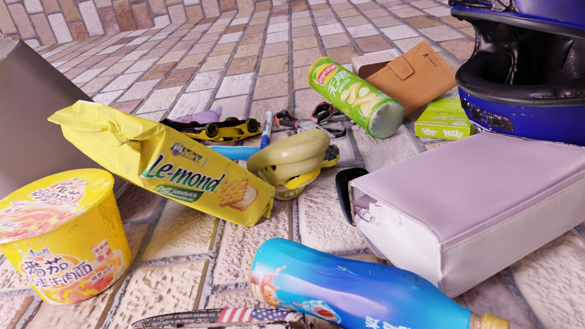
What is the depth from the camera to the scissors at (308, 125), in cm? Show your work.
Edge pixels: (274, 121), (344, 127)
Physical span across the line of sight ≈ 13.2 cm
Span in the image = √((344 − 274)² + (127 − 121)²) = 70 px
Focal length ≈ 420 px
Depth = focal length × physical span ÷ span in the image = 420 × 13.2 ÷ 70 = 79.2 cm
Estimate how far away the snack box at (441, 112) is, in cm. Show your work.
Edge pixels: (414, 127), (474, 127)
Physical span across the line of sight ≈ 10.2 cm
Span in the image = 474 − 414 = 60 px
Depth = focal length × physical span ÷ span in the image = 420 × 10.2 ÷ 60 = 71.4 cm
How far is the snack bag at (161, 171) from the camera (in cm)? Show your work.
Edge pixels: (55, 112), (271, 209)
Physical span across the line of sight ≈ 28.3 cm
Span in the image = √((271 − 55)² + (209 − 112)²) = 237 px
Depth = focal length × physical span ÷ span in the image = 420 × 28.3 ÷ 237 = 50.2 cm
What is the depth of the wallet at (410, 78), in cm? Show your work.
Edge pixels: (364, 79), (456, 85)
Physical span across the line of sight ≈ 16.2 cm
Span in the image = √((456 − 364)² + (85 − 79)²) = 92 px
Depth = focal length × physical span ÷ span in the image = 420 × 16.2 ÷ 92 = 74.0 cm
